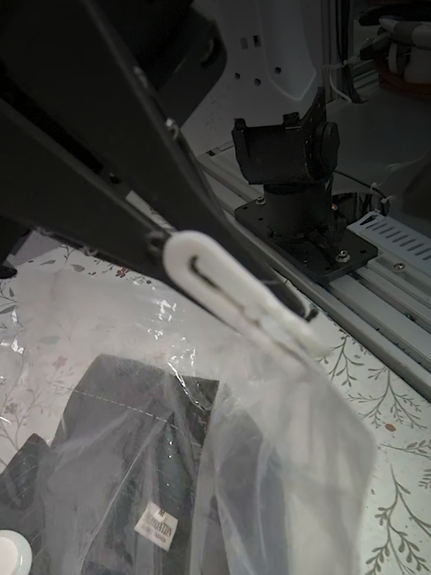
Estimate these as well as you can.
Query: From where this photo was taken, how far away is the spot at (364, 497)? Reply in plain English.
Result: About 30.3 cm.
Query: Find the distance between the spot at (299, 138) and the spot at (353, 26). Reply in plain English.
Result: approx 39.2 cm
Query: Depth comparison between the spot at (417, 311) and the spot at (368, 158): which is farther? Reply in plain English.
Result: The spot at (368, 158) sits farther back.
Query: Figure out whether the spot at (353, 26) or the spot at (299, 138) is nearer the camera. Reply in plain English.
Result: The spot at (299, 138) is in front.
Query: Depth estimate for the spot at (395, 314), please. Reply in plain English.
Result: Somewhere near 43.8 cm.
